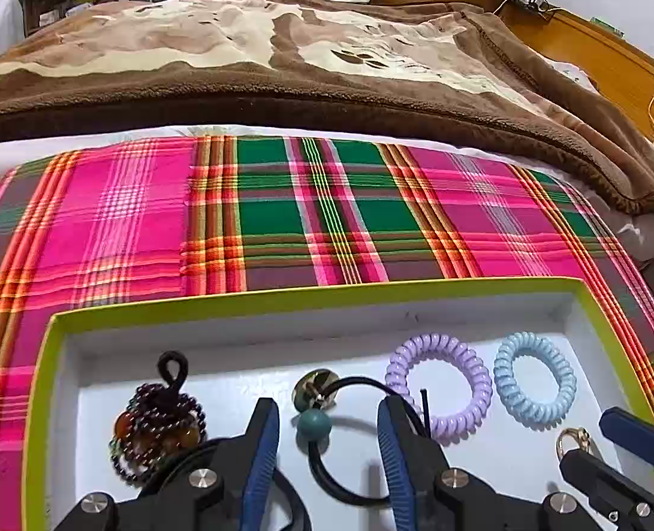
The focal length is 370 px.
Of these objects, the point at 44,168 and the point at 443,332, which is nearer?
the point at 443,332

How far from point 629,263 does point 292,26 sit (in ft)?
3.183

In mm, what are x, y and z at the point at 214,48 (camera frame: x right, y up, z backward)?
(-215, 432, -612)

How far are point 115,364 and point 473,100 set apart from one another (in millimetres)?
709

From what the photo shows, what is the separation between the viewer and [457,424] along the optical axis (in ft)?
0.459

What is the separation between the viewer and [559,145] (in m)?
0.471

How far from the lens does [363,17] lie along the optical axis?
1180mm

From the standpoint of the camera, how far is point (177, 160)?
0.243m

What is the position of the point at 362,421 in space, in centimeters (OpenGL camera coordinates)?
(1.5, -6.4, -14.1)

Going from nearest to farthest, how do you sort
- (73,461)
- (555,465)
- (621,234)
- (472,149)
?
1. (73,461)
2. (555,465)
3. (472,149)
4. (621,234)

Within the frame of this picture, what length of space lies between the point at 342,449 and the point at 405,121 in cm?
38.7

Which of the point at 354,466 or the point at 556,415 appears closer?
the point at 354,466

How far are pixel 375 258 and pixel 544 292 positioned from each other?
10.1 centimetres

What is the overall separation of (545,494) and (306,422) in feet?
0.400

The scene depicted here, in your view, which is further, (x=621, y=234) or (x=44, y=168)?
(x=621, y=234)

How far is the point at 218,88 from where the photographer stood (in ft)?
1.204

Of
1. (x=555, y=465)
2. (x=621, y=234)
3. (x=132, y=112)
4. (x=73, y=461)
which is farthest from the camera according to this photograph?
(x=621, y=234)

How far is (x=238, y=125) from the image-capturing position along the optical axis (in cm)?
37.9

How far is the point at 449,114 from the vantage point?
0.435 meters

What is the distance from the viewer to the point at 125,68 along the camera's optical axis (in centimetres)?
49.4

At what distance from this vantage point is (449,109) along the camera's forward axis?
1.438 ft

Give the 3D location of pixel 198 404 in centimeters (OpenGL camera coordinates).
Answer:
(-4.8, -5.1, -12.4)

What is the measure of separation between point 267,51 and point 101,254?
61.7 centimetres
